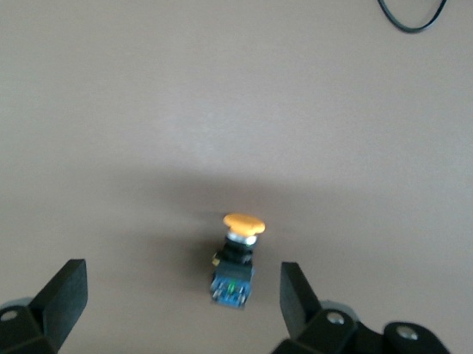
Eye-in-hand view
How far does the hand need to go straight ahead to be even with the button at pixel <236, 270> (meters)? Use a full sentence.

In the gripper's forward direction, the gap from the tips to the button at pixel <236, 270> measures 0.126 m.

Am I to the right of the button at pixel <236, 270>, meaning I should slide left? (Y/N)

N.

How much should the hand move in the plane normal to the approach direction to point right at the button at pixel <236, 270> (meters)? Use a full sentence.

To center the button at pixel <236, 270> on the tool axis, the gripper moves 0.037 m to the right and 0.064 m down.

